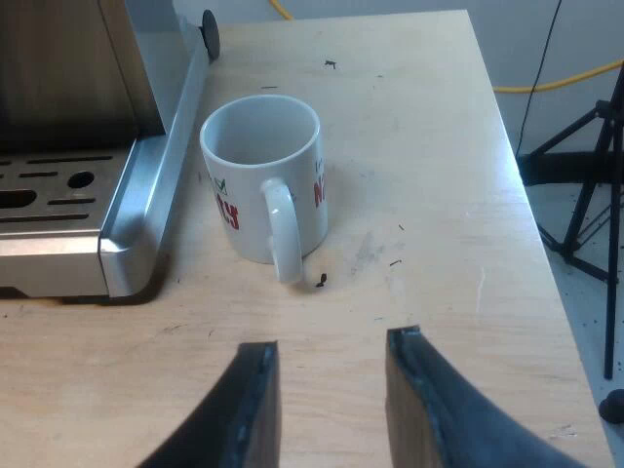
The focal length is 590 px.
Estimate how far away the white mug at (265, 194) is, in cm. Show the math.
Real size ≈ 12.0 cm
Endpoints: (256, 96), (272, 262)
Apparent size = √((272 - 256)² + (262 - 96)²) = 167 px
Distance from the camera = focal length · real size / apparent size = 590 · 12.0 / 167 = 42.4 cm
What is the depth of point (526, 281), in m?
0.419
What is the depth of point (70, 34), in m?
0.418
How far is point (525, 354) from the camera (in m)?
0.379
